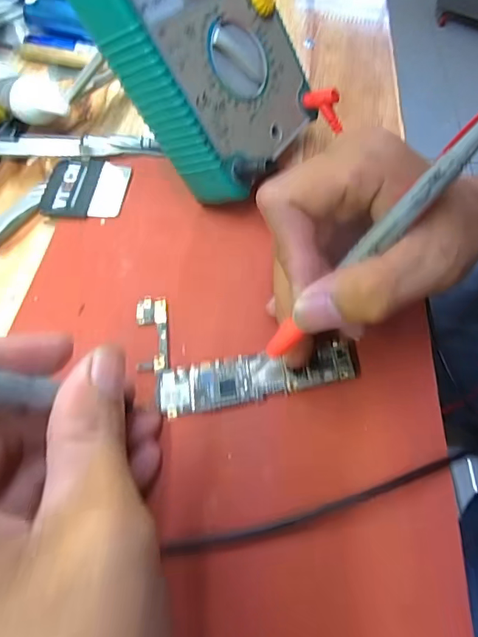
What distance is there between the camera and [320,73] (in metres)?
0.326

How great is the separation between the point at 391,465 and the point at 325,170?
12.4cm

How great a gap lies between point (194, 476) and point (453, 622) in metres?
0.105

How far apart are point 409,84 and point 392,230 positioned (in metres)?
1.956

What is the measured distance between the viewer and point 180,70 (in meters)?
0.195

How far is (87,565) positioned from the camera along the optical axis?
120mm

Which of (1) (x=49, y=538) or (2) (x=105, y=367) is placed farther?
(2) (x=105, y=367)

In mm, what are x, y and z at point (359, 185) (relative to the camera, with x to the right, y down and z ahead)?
(46, -50, 156)

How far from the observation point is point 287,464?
19.9cm

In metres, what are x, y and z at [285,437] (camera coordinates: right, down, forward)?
(0.022, 0.046, 0.204)

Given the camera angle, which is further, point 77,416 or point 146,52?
point 146,52

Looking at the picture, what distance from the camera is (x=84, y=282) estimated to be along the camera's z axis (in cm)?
23.9

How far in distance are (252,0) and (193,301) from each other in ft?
0.541

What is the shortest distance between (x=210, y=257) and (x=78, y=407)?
0.354 feet

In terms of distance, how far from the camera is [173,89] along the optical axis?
19.2 centimetres

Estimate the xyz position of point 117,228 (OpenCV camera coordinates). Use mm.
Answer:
(-62, -52, 250)

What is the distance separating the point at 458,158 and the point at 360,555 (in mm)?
151

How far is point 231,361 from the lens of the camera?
0.701 ft

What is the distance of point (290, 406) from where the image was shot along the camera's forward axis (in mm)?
208

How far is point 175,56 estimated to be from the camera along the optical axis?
7.56 inches

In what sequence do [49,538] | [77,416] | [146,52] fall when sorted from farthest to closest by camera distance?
[146,52] > [77,416] > [49,538]

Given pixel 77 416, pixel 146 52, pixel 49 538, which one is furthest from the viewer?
pixel 146 52

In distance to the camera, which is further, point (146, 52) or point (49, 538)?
point (146, 52)
